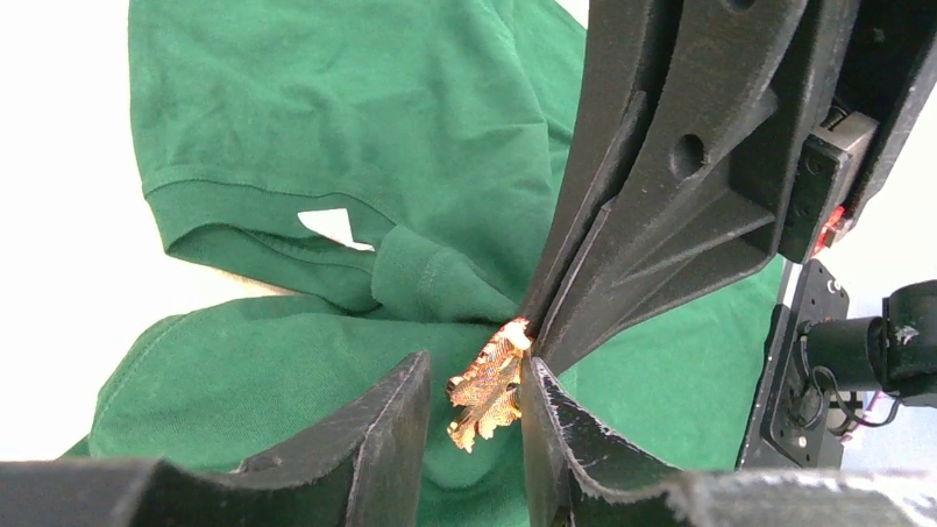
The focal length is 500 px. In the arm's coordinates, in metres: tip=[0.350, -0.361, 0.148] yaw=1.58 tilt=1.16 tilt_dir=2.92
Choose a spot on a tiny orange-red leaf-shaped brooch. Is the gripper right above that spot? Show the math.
Tiny orange-red leaf-shaped brooch: at (481, 390)
Spot straight below the gripper: (475, 364)
Gap right in the picture ~ 0.001 m
Gap up in the picture ~ -0.008 m
Picture right, in the arm's axes = (cos(yaw), sin(yaw)) = (cos(1.58), sin(1.58)) = (-0.009, 1.000)
Picture up, in the arm's axes = (-sin(yaw), cos(yaw)) = (-1.000, -0.009)
Move = gap right * picture right + gap up * picture up = 0.001 * (-0.009, 1.000) + (-0.008) * (-1.000, -0.009) = (0.008, 0.001) m
Target = tip + move = (0.350, -0.361) + (0.008, 0.001) = (0.358, -0.360) m
Length of the move = sqrt(0.008**2 + 0.001**2) = 0.008 m
Lined up (within 0.02 m)? 0.008 < 0.02, so yes
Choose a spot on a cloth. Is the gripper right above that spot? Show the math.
Cloth: at (378, 107)
Spot straight below the gripper: (475, 364)
Gap right in the picture ~ -0.009 m
Gap up in the picture ~ 0.154 m
Picture right, in the arm's axes = (cos(yaw), sin(yaw)) = (cos(1.58), sin(1.58)) = (-0.009, 1.000)
Picture up, in the arm's axes = (-sin(yaw), cos(yaw)) = (-1.000, -0.009)
Move = gap right * picture right + gap up * picture up = -0.009 * (-0.009, 1.000) + 0.154 * (-1.000, -0.009) = (-0.154, -0.010) m
Target = tip + move = (0.350, -0.361) + (-0.154, -0.010) = (0.196, -0.371) m
Length of the move = sqrt((-0.154)**2 + (-0.010)**2) = 0.154 m
Lined up (within 0.02 m)? 0.154 >= 0.02, so no
